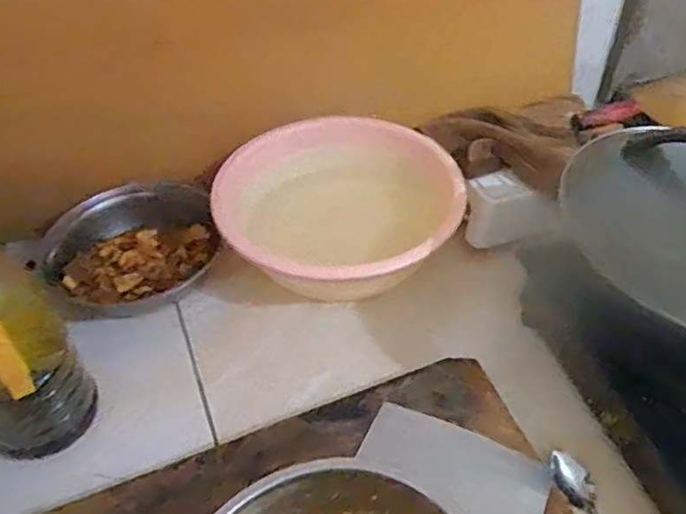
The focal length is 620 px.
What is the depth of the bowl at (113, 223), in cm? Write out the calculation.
Edges: (30, 259), (211, 259)
Real size ~ 24.8 cm
Apparent size = 211 - 30 = 181 px
Distance = focal length * real size / apparent size = 620 * 24.8 / 181 = 85.0 cm
